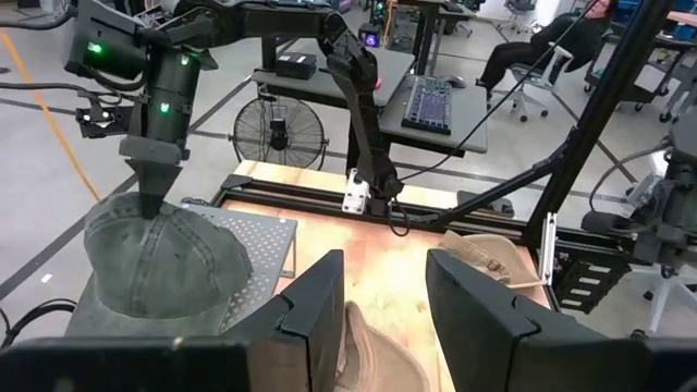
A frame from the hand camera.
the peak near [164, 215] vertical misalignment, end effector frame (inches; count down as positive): 4.1
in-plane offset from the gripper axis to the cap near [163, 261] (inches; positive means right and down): [-8.6, 5.6]
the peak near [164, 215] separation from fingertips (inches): 15.1
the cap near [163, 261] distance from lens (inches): 15.3
